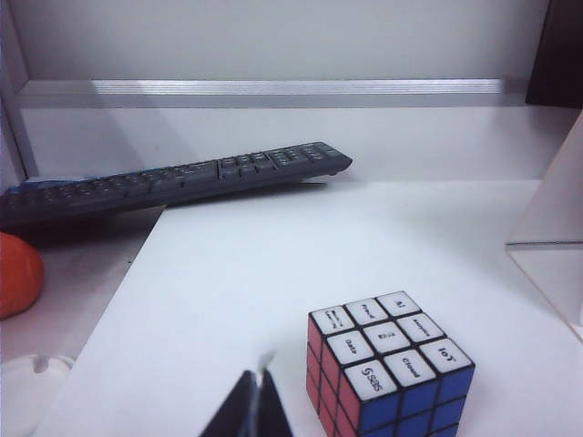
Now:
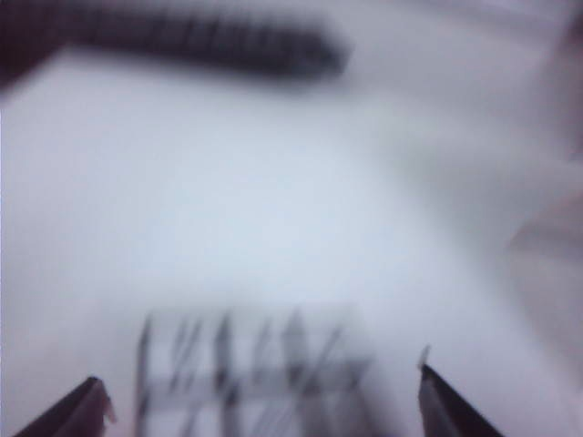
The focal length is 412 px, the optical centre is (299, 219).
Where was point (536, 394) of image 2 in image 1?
[552, 329]
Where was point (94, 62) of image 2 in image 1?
[187, 208]
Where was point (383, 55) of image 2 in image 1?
[373, 151]
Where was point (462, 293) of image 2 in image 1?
[483, 285]
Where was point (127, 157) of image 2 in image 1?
[236, 257]
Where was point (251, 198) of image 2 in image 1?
[322, 261]
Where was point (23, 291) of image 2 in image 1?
[218, 337]
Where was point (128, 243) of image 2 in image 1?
[262, 302]
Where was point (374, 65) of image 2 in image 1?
[370, 159]
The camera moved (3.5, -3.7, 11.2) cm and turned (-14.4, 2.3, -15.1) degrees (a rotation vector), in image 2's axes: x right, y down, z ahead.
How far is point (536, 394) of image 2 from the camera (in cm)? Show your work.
In image 1: (552, 329)
Lens distortion: small
Corrected for the turn = (552, 329) rotated by (14.4, -2.3, 15.1) degrees = (496, 278)
Shift in y = 278 − 394 = -116 px
Pixels from centre = 278 − 219 = 59 px
Depth = (focal length × move down − pixels from centre × move ahead) / shift = (412 × (-3.7) − 59 × 11.2) / (-116) = (-1524.4 − 660.8) / (-116) = -2185.2 / (-116) = 18.8 cm
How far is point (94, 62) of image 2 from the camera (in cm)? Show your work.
In image 1: (187, 208)
Lens distortion: small
Corrected for the turn = (187, 208) rotated by (14.4, -2.3, 15.1) degrees = (185, 68)
Shift in x = 185 − 94 = 91 px
Pixels from centre = 185 − 299 = -114 px
Depth = (focal length × move right − pixels from centre × move ahead) / shift = (412 × 3.5 − (-114) × 11.2) / 91 = (1442 − (-1276.8)) / 91 = 2718.8 / 91 = 29.9 cm
